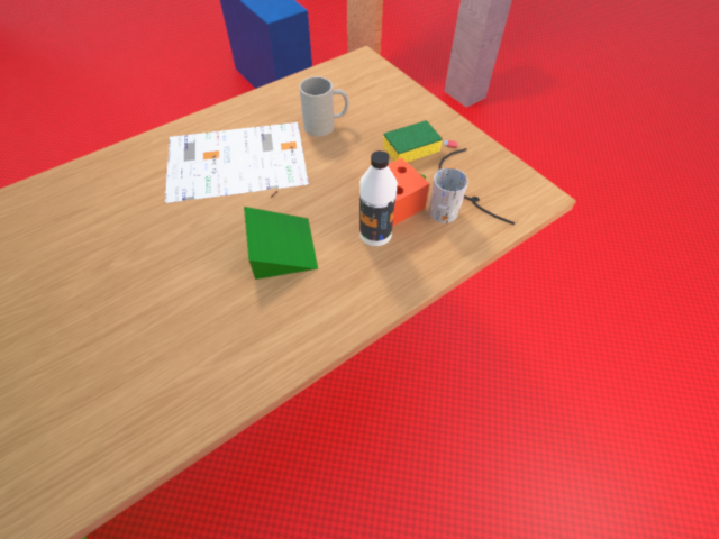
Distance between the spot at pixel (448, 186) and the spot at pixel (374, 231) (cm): 19.0
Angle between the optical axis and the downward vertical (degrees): 35
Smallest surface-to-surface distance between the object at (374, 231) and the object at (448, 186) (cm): 8.6
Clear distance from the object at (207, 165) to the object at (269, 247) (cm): 9.5
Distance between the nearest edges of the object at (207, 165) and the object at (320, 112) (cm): 1.3
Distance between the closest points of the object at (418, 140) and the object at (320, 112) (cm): 11.1
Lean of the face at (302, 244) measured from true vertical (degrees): 62
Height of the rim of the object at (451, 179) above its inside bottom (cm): 8.9
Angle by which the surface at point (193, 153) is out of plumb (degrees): 90
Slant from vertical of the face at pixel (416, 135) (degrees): 90
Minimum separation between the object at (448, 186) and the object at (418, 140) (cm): 13.0
